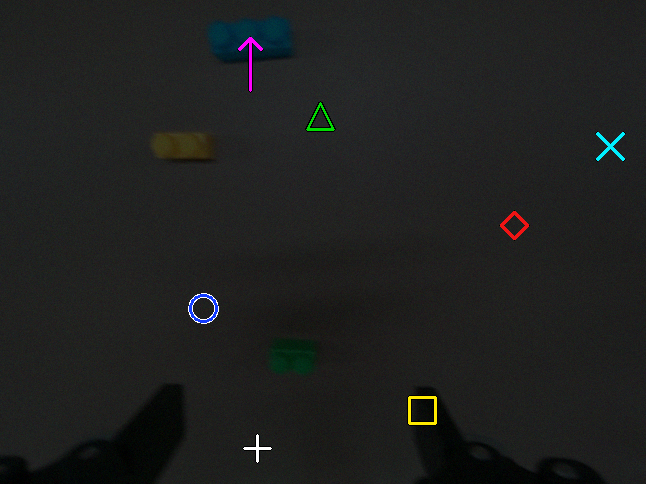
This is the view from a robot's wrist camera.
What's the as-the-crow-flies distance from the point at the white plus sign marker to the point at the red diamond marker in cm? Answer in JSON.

{"result_cm": 51.5}

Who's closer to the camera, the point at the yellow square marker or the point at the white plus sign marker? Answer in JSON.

{"result": "point at the yellow square marker"}

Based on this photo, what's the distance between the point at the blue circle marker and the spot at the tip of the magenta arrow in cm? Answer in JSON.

{"result_cm": 36.1}

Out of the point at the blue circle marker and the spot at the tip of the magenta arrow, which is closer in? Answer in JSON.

{"result": "spot at the tip of the magenta arrow"}

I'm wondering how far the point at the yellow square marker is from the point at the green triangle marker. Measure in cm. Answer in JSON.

{"result_cm": 43.6}

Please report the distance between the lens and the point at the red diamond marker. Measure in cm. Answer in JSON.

{"result_cm": 54.1}

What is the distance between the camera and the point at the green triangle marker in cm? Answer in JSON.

{"result_cm": 51.2}

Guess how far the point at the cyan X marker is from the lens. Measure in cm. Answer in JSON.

{"result_cm": 51.8}

